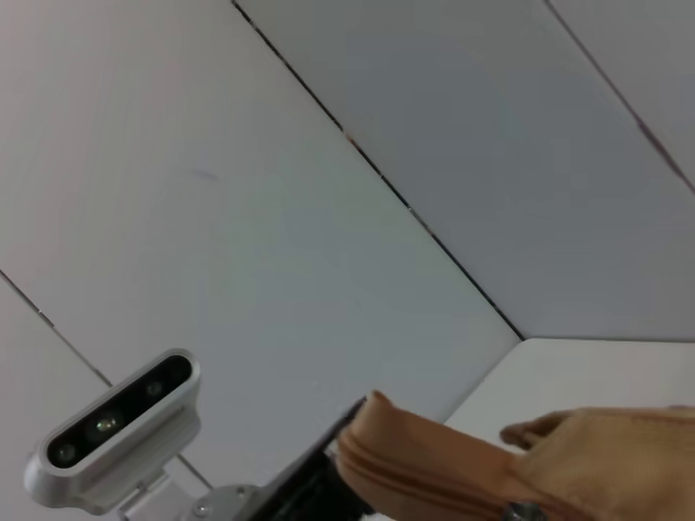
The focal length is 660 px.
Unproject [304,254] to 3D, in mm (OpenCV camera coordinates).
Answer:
(-62, -9, 808)

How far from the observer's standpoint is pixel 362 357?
81.8cm

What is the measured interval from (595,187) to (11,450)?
64.3 cm

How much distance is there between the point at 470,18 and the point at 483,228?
28.0cm

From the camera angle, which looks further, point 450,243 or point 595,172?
point 450,243

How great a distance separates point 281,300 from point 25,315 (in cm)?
27.9

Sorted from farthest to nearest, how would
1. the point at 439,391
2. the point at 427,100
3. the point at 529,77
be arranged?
the point at 439,391 > the point at 427,100 > the point at 529,77

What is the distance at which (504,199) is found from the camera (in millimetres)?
664

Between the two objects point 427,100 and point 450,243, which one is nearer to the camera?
point 427,100

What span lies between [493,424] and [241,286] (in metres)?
0.33

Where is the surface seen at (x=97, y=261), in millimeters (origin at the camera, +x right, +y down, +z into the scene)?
(-290, -1, 744)

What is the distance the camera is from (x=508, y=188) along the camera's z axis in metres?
0.65

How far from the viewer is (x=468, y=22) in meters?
0.52

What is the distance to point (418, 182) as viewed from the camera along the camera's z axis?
0.79 metres

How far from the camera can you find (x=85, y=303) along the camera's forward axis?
0.74 meters

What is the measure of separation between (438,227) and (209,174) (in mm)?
291

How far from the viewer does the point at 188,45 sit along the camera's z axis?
2.586 ft

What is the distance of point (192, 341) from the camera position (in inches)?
30.10

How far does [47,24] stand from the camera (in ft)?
2.46

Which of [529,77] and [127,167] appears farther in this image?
[127,167]

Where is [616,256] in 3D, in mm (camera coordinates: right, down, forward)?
(232, -5, 589)

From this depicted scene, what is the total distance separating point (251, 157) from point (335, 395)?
308mm

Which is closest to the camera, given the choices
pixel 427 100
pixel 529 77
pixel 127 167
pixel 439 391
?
pixel 529 77
